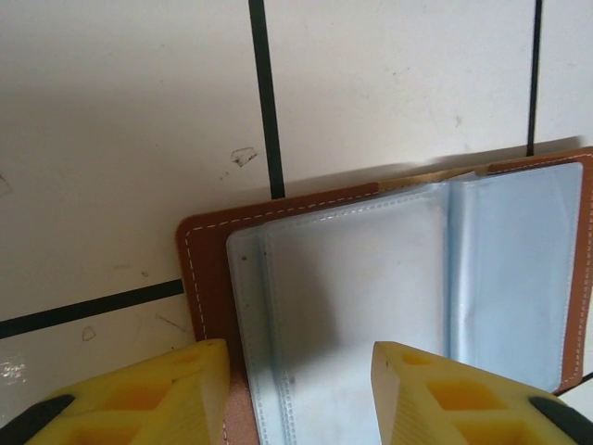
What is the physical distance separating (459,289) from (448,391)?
0.057m

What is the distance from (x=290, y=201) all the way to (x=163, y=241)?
1.30 inches

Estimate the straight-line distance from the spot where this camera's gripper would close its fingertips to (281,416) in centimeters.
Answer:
2.3

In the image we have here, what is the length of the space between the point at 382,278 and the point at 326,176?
0.034 metres

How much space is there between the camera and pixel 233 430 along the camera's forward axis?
102 mm

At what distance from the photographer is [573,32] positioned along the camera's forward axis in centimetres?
13.1

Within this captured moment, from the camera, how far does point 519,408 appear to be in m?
0.060

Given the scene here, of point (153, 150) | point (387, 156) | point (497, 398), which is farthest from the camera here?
point (387, 156)

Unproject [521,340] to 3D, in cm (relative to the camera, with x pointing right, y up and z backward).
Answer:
(8.7, -4.4, -13.9)

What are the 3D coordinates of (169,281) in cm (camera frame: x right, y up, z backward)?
(-3.1, -1.4, -9.2)

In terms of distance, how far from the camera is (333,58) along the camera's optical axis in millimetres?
97

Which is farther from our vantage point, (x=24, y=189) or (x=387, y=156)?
(x=387, y=156)

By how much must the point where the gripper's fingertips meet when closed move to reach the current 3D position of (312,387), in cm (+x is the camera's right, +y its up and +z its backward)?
(0.4, -1.2, -1.1)

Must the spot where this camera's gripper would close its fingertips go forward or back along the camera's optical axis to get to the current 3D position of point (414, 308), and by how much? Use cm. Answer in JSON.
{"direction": "forward", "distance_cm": 2.1}

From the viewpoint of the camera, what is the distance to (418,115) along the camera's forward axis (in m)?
0.111

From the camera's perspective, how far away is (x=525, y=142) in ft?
0.434

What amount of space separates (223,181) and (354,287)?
46 millimetres

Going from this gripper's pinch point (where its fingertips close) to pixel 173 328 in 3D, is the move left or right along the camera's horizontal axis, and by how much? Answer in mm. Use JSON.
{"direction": "left", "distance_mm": 33}

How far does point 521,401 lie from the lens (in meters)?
0.062

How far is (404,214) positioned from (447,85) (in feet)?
0.146

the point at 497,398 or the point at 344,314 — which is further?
the point at 344,314

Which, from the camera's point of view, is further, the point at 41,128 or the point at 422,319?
the point at 422,319

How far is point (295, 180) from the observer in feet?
0.327

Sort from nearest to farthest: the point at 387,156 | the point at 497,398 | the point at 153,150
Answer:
the point at 497,398, the point at 153,150, the point at 387,156

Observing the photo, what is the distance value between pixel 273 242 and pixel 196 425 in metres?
0.043

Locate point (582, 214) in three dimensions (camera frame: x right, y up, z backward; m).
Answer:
(0.113, 0.004, -0.142)

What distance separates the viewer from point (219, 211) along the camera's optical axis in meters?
0.090
